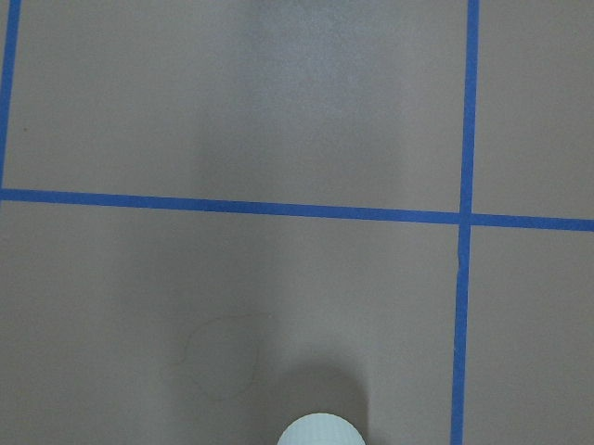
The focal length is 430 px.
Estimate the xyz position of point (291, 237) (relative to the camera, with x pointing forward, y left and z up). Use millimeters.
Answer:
(364, 5, -14)

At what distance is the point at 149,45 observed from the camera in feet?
1.219

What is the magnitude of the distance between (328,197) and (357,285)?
0.079m

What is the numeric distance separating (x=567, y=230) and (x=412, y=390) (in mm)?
189

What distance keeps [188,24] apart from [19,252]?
0.798ft

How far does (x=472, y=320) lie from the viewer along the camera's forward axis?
36.1cm

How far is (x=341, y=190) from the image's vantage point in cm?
36.6

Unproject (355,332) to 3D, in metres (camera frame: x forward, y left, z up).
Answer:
(0.361, -0.048, -0.094)

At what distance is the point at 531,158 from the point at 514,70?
0.077 m

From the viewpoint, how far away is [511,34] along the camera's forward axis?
371 mm

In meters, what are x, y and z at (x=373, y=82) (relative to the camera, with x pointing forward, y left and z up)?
(0.370, -0.065, 0.119)

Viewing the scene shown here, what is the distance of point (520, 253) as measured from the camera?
363mm

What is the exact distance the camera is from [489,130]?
1.206 feet

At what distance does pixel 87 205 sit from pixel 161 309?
10.9 centimetres

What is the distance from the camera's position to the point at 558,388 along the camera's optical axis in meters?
0.358

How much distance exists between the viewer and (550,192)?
365 mm

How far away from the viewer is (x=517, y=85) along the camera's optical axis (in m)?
0.369

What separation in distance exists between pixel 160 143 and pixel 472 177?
269 mm
